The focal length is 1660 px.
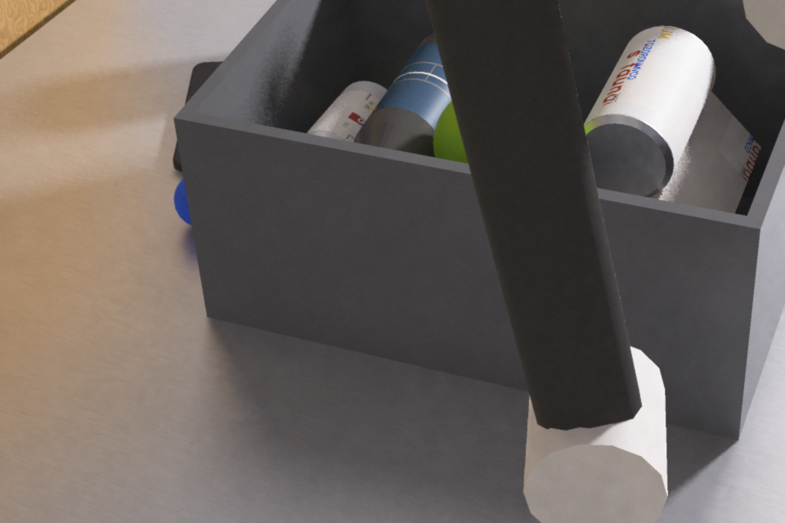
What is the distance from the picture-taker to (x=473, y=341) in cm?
109.0

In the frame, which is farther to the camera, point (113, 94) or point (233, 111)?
point (113, 94)

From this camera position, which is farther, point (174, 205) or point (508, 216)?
point (174, 205)

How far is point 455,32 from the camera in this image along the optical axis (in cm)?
69.0

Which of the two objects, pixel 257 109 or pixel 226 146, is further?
pixel 257 109

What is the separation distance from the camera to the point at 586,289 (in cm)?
77.0

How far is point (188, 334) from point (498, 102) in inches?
20.09

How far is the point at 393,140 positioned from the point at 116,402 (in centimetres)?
25.6

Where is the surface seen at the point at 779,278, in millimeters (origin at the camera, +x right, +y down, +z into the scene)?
(254, 11, 1090)

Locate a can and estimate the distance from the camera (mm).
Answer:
[648,110], 1060 mm

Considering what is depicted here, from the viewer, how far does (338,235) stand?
1079 millimetres

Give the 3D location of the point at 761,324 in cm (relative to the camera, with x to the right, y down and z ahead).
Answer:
(23.3, 4.0, 104.6)

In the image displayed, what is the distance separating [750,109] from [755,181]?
0.207 feet

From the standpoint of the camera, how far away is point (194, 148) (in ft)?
3.545

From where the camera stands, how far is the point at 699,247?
0.971m

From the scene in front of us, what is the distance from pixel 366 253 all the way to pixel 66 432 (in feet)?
0.758

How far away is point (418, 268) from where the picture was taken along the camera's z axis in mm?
1069

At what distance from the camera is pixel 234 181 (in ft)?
3.560
